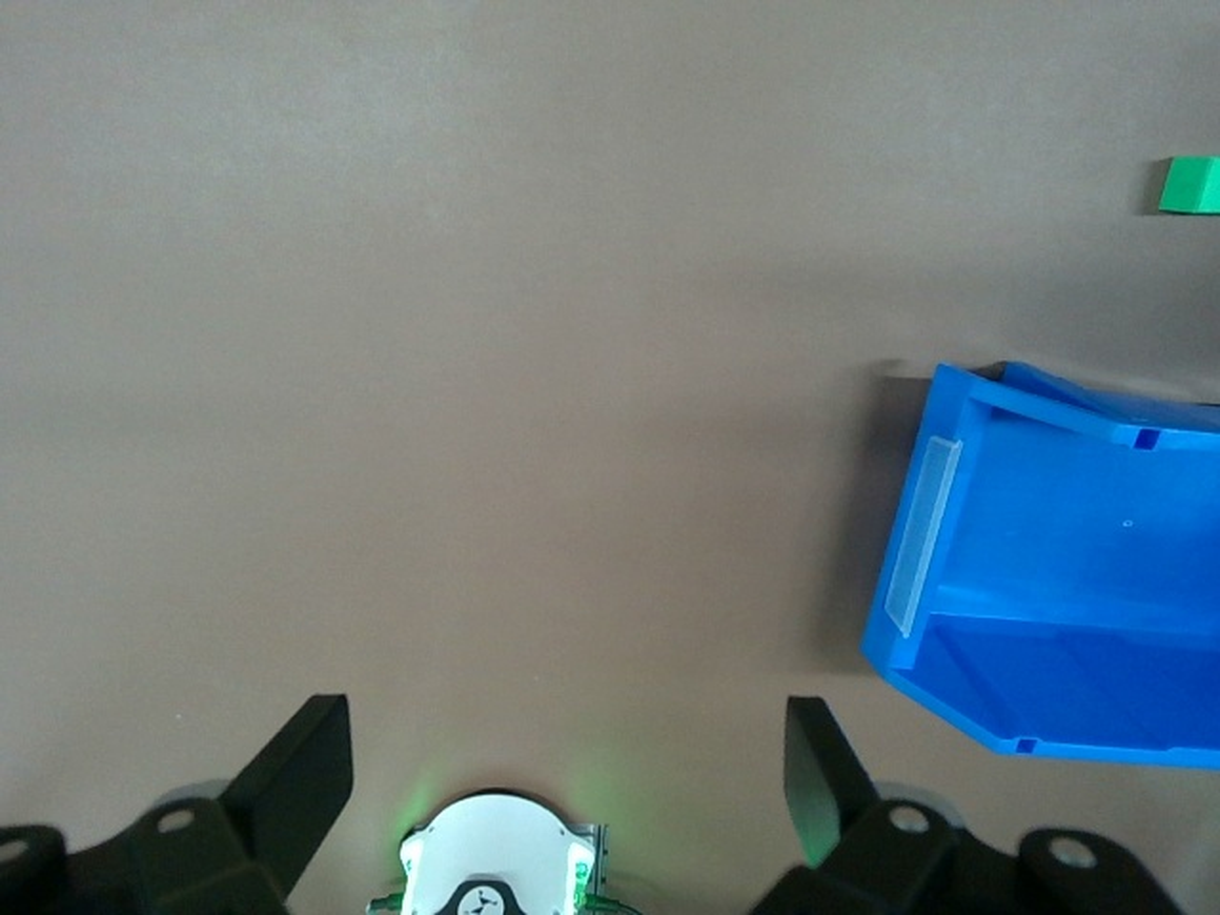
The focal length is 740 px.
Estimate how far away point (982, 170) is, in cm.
49.8
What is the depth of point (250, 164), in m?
0.49
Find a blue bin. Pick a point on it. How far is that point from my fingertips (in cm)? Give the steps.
Where the fingertips would meet: at (569, 744), depth ≈ 16.4 cm
Blue bin: at (1043, 614), depth ≈ 62.6 cm
Forward = object depth - fingertip depth = 62.6 - 16.4 = 46.2 cm
Right of the fingertips ≈ 37.6 cm
Down from the fingertips ≈ 6.5 cm
Total distance = √(forward² + right² + down²) = √(46.2² + 37.6² + 6.5²) = 59.9 cm
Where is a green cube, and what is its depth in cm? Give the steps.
Pixel: (1192, 185)
Opposite edges: (1189, 157), (1189, 212)
Span in the image = 212 - 157 = 55 px
Real span ≈ 3.5 cm
Distance from the camera = focal length · real span / span in the image = 740 · 3.5 / 55 = 47.1 cm
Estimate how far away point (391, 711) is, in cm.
65.9
